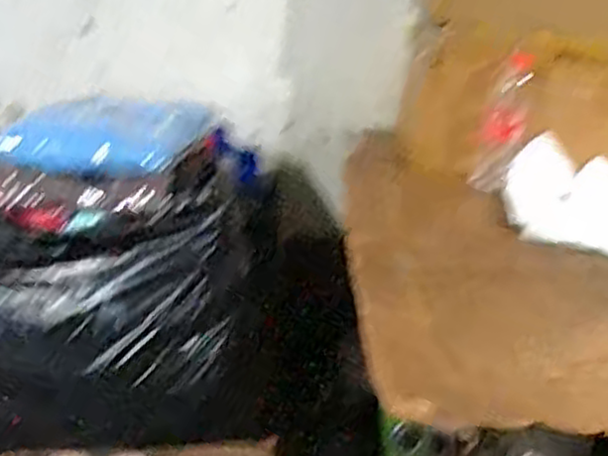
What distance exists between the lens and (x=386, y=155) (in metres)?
1.349

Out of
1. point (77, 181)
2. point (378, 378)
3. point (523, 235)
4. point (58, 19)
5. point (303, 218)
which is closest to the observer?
point (378, 378)

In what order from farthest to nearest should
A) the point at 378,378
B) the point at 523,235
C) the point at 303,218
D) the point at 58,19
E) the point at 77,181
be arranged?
1. the point at 303,218
2. the point at 58,19
3. the point at 523,235
4. the point at 77,181
5. the point at 378,378

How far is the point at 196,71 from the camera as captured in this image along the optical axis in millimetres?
1460

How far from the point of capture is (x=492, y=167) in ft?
4.226

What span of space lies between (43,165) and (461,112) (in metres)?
0.694

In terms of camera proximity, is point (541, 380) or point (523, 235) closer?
point (541, 380)

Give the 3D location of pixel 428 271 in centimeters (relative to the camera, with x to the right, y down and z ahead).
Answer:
(18.5, 6.3, 112.5)

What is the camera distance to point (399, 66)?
1.457 metres

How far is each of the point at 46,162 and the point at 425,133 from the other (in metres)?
0.649

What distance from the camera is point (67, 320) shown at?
1.038 metres

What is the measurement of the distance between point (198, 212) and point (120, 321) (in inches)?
7.40

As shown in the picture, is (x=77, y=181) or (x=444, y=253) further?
(x=444, y=253)

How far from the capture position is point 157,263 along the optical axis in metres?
1.053

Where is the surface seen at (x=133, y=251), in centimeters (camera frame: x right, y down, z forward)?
(-24.3, 3.2, 104.4)

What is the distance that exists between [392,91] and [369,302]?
0.621 meters

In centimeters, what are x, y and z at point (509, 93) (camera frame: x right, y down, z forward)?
(33.6, -22.2, 123.0)

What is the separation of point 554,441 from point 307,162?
696mm

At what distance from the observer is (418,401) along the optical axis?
0.870m

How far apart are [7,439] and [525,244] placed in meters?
0.839

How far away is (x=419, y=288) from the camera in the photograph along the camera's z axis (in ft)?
3.510

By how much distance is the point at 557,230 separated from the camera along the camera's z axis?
115.4cm

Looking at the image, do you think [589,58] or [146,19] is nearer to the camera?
[589,58]
